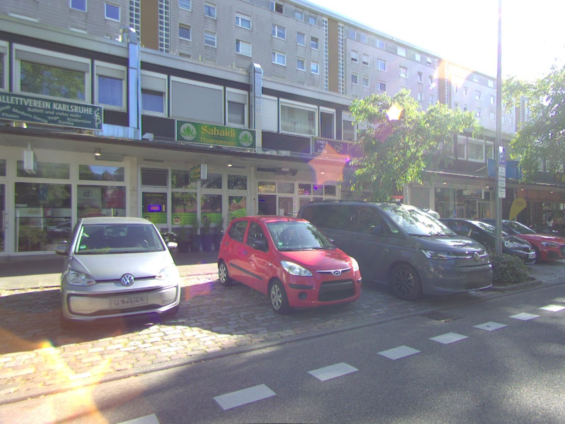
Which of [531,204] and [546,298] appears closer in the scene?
[546,298]

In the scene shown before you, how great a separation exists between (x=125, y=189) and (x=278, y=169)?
628cm

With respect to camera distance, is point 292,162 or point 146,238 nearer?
point 146,238

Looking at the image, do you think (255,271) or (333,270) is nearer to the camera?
(333,270)

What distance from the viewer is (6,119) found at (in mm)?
9155

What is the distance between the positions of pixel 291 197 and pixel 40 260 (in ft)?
31.7

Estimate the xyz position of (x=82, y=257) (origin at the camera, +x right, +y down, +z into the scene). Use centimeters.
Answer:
(-290, 63, 503)

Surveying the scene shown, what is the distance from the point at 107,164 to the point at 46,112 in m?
3.02

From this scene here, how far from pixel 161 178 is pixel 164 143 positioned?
358cm

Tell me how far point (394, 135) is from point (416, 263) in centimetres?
456

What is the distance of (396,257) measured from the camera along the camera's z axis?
6.79 m

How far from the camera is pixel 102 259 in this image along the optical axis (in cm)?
480

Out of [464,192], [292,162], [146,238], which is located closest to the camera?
[146,238]

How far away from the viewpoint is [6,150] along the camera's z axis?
34.7ft

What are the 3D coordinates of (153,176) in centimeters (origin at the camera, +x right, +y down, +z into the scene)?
(-525, -141, 1416)

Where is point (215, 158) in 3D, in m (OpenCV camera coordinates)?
(-2.63, -2.01, 13.71)

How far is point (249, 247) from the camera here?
658 centimetres

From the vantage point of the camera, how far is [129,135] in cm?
1192

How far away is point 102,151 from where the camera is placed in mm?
11620

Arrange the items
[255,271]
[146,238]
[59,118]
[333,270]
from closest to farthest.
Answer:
[333,270]
[255,271]
[146,238]
[59,118]

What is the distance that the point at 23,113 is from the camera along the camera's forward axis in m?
9.16

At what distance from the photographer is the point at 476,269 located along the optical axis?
6558 millimetres

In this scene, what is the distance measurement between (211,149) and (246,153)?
4.30 ft
